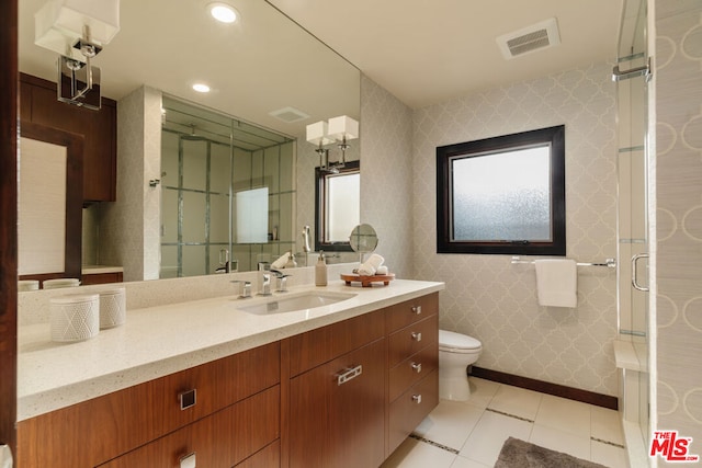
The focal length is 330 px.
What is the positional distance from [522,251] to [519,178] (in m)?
0.59

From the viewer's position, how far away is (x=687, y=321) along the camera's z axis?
860 millimetres

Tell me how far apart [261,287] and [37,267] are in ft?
2.81

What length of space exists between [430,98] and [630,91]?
4.58 feet

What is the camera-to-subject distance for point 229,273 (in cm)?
159

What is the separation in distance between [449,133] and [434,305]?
1.62 meters

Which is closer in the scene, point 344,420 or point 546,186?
point 344,420

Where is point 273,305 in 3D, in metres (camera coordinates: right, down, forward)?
(-0.37, 0.34, 1.58)

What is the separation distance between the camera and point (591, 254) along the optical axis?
232cm

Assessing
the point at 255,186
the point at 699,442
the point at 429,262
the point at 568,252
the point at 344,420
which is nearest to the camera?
the point at 699,442

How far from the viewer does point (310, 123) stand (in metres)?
2.10

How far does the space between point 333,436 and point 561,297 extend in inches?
75.2

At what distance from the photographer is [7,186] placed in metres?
0.36

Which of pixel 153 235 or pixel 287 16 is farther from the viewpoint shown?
pixel 287 16

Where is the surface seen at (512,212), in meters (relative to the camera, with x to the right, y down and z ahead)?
(1.31, -0.18, 2.68)

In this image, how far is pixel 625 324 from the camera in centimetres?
203

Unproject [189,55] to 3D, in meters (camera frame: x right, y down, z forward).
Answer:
(-0.72, -0.79, 1.47)

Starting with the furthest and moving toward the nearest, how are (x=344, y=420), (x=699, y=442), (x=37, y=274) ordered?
1. (x=344, y=420)
2. (x=37, y=274)
3. (x=699, y=442)

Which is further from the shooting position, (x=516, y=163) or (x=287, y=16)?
(x=516, y=163)

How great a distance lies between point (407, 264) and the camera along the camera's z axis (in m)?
3.00

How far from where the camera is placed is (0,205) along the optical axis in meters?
0.36

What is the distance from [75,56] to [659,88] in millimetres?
1757

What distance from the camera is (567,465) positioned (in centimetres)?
167
